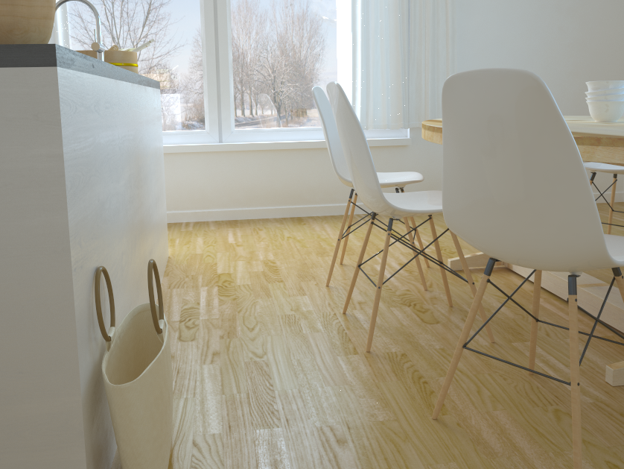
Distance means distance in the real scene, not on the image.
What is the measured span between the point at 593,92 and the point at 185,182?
112 inches

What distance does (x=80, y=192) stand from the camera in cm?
131

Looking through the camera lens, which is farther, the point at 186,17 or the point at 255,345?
the point at 186,17

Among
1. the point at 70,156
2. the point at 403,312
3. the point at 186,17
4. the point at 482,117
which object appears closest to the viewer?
the point at 70,156

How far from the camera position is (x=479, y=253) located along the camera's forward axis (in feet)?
10.7

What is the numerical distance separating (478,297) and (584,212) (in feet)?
1.35

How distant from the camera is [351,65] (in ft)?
15.4

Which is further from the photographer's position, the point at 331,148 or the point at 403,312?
the point at 331,148

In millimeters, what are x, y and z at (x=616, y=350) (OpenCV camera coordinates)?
(1002, 381, 2215)

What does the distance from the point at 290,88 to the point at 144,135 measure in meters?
2.26

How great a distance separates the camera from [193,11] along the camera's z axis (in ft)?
14.6

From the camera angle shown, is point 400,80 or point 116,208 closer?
point 116,208

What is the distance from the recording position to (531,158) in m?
1.40

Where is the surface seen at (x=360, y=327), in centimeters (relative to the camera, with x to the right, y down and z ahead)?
(18, 34, 247)

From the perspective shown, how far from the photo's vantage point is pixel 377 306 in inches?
88.4

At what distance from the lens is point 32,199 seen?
1178 mm

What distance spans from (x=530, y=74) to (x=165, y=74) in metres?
3.60

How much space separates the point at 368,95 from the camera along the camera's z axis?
15.1ft

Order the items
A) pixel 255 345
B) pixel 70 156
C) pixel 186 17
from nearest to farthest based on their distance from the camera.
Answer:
pixel 70 156, pixel 255 345, pixel 186 17

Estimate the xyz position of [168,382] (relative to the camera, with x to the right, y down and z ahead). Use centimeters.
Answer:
(-32, 33, 148)

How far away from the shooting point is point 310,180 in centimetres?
473

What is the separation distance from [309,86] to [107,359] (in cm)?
353

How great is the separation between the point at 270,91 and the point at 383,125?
84 centimetres
